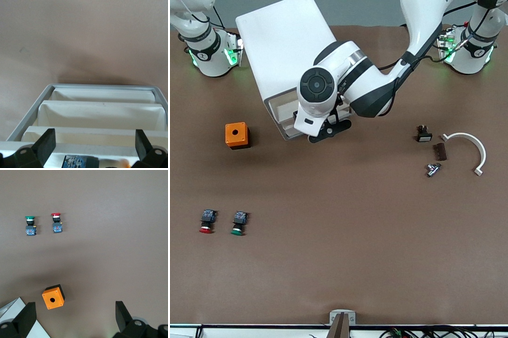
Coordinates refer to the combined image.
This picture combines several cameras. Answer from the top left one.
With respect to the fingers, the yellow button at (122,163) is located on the right.
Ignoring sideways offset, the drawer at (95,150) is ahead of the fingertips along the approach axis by 0.8 centimeters.
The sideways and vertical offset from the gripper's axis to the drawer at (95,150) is 0.0 centimeters to the right and 2.2 centimeters down.
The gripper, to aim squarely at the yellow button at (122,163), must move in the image down.
